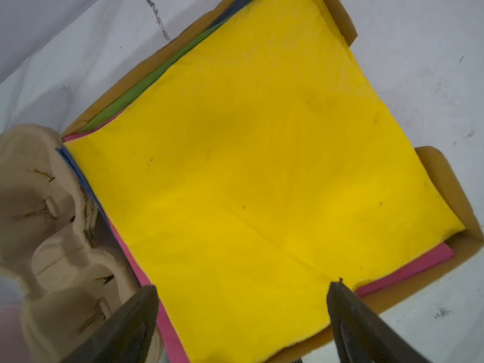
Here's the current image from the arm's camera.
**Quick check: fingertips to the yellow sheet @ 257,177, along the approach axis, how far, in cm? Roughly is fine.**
6 cm

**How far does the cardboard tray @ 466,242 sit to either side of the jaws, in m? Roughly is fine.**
right 0.14 m

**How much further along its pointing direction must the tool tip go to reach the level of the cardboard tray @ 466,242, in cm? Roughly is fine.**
4 cm

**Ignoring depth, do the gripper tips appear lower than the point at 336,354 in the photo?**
no

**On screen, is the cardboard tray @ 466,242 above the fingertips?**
yes

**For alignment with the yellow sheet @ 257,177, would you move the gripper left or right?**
right

